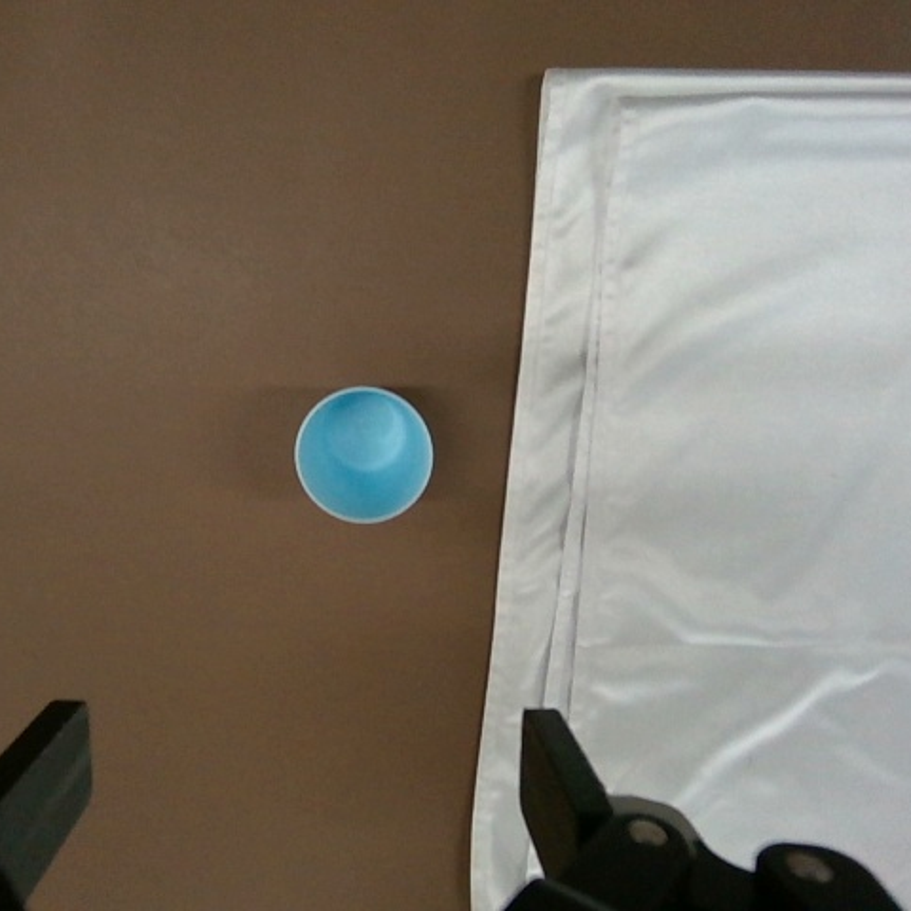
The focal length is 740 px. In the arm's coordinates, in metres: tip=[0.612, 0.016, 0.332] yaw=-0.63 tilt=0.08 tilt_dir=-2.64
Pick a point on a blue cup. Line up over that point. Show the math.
Blue cup: at (363, 452)
Where the gripper would land: (354, 480)
Gap right in the picture: about 0.006 m
Gap up in the picture: about 0.016 m
Picture right, in the arm's axes = (cos(yaw), sin(yaw)) = (cos(-0.63), sin(-0.63)) = (0.808, -0.589)
Picture up, in the arm's axes = (-sin(yaw), cos(yaw)) = (0.589, 0.808)
Move = gap right * picture right + gap up * picture up = 0.006 * (0.808, -0.589) + 0.016 * (0.589, 0.808) = (0.014, 0.009) m
Goal = tip + move = (0.612, 0.016) + (0.014, 0.009) = (0.626, 0.025) m
Distance to move = sqrt(0.014^2 + 0.009^2) = 0.017 m
Lined up to begin with (within 0.02 m)? 0.017 < 0.02, so yes
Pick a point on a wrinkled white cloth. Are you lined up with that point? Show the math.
Wrinkled white cloth: at (765, 475)
Where the gripper would land: (354, 480)
Gap right in the picture: about 0.273 m
Gap up in the picture: about -0.005 m
Picture right, in the arm's axes = (cos(yaw), sin(yaw)) = (cos(-0.63), sin(-0.63)) = (0.808, -0.589)
Picture up, in the arm's axes = (-sin(yaw), cos(yaw)) = (0.589, 0.808)
Move = gap right * picture right + gap up * picture up = 0.273 * (0.808, -0.589) + (-0.005) * (0.589, 0.808) = (0.218, -0.165) m
Goal = tip + move = (0.612, 0.016) + (0.218, -0.165) = (0.830, -0.149) m
Distance to move = sqrt(0.218^2 + (-0.165)^2) = 0.273 m
Lined up (within 0.02 m)? 0.273 >= 0.02, so no
